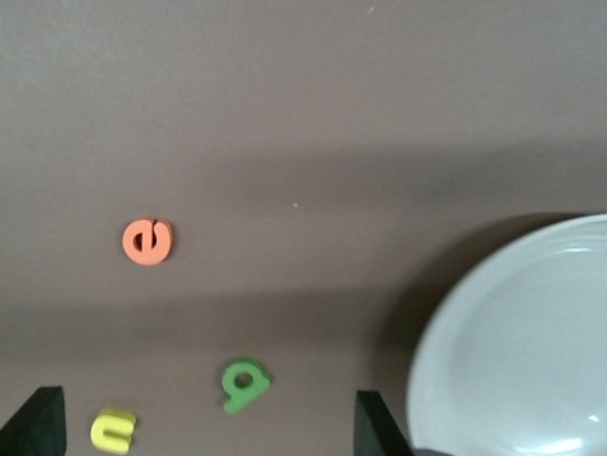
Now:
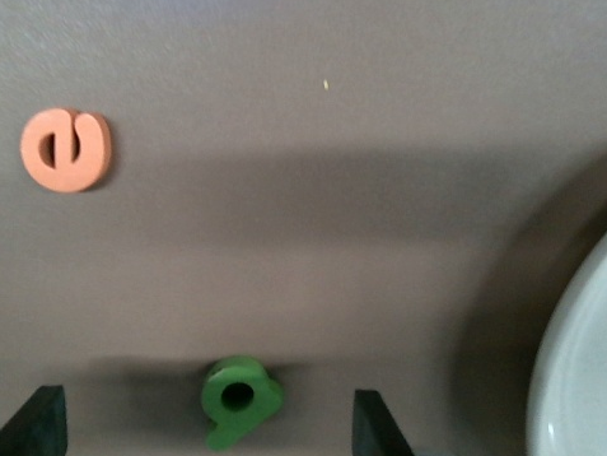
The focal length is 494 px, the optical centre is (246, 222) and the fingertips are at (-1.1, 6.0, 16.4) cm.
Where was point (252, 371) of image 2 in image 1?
[252, 365]
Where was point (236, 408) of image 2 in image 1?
[242, 387]
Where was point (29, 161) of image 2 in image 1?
[127, 248]
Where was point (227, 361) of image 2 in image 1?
[237, 358]
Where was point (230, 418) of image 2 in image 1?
[239, 393]
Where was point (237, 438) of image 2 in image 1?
[242, 405]
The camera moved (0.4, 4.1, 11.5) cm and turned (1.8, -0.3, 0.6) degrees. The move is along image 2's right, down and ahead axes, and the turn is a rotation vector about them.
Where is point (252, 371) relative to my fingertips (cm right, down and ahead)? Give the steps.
Same point in image 1: (252, 365)
Lens distortion: small
Without the rotation = (252, 365) rotated by (-1.8, 0.3, -0.6) degrees = (256, 382)
Shift in y = 382 - 371 = 11 px
Pixels from centre = 382 - 222 = 160 px
Depth = (focal length * move down - pixels from centre * move ahead) / shift = (494 * 4.1 - 160 * 11.5) / 11 = (2025.4 - 1840) / 11 = 185.4 / 11 = 16.9 cm
Right of the camera = (x - centre x) * depth / focal length = (252 - 246) * 16.9 / 494 = 0.2 cm
Down from the camera = (y - centre y) * depth / focal length = (371 - 222) * 16.9 / 494 = 5.1 cm
From the fingertips = (right, down, depth) - fingertips = (0.2, 5.1, 16.9) - (-1.1, 6.0, 16.4) = (1.3, -0.9, 0.5) cm
Between the fingers? maybe
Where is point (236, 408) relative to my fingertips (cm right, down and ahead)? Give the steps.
Same point in image 1: (242, 387)
Lens distortion: small, but the shift is too small to rely on once the turn is undone
Estimated depth ≈ 16.8 cm
Right of the camera = (x - centre x) * depth / focal length = (236 - 246) * 16.8 / 494 = -0.3 cm
Down from the camera = (y - centre y) * depth / focal length = (408 - 222) * 16.8 / 494 = 6.3 cm
From the fingertips = (right, down, depth) - fingertips = (-0.3, 6.3, 16.8) - (-1.1, 6.0, 16.4) = (0.8, 0.3, 0.4) cm
Between the fingers? yes
